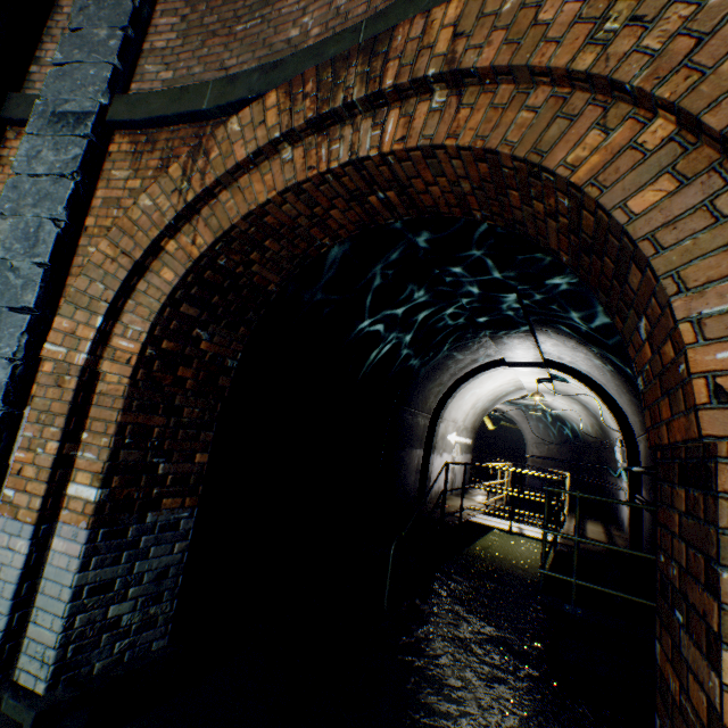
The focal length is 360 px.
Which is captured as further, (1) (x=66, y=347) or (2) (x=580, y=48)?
(1) (x=66, y=347)

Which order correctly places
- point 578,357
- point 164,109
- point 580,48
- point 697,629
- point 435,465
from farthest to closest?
point 435,465 → point 578,357 → point 164,109 → point 580,48 → point 697,629

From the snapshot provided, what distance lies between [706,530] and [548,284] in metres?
4.30

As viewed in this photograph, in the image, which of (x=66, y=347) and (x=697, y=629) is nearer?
(x=697, y=629)

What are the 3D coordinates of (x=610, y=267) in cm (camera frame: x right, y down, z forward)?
(110, -43, 163)

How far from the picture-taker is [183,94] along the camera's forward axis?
303 cm

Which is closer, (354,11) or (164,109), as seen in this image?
(354,11)

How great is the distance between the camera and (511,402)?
15.7 m

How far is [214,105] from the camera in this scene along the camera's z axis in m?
2.88

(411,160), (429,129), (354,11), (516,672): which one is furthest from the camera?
(516,672)

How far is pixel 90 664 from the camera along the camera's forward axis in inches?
101

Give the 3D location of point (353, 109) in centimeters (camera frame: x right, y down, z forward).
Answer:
(-7, -159, 228)

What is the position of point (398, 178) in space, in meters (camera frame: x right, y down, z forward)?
(0.23, -1.22, 2.38)

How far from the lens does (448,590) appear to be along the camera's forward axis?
6.54m

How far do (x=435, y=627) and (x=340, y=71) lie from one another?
21.0 feet

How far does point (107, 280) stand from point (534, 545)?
12.4 metres

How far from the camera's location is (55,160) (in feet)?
10.1

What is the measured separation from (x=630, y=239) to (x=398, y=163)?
4.72ft

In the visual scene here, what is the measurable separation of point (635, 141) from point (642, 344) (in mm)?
816

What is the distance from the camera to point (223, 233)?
2727 millimetres

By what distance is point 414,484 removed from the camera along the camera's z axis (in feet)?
29.8

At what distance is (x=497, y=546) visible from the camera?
10.1 m

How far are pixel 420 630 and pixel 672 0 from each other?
6196 mm
